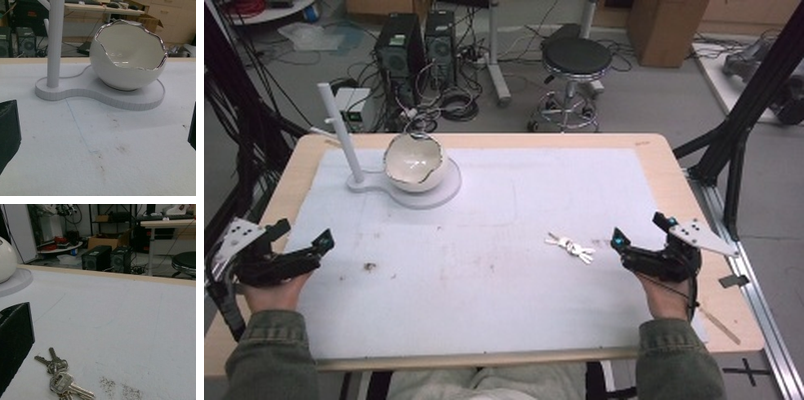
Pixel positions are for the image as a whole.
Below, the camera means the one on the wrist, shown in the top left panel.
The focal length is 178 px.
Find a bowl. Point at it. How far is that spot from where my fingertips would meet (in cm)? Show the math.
Where the fingertips would meet: pixel (101, 109), depth ~ 11.4 cm
Bowl: pixel (127, 57), depth ~ 36.6 cm
Forward = object depth - fingertip depth = 36.6 - 11.4 = 25.2 cm
Right of the fingertips ~ 7.5 cm
Down from the fingertips ~ -9.1 cm
Distance = sqrt(forward**2 + right**2 + down**2) = sqrt(25.2**2 + 7.5**2 + (-9.1)**2) = 27.8 cm
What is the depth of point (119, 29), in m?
0.331
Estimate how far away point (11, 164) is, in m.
0.189
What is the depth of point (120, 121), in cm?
27.5
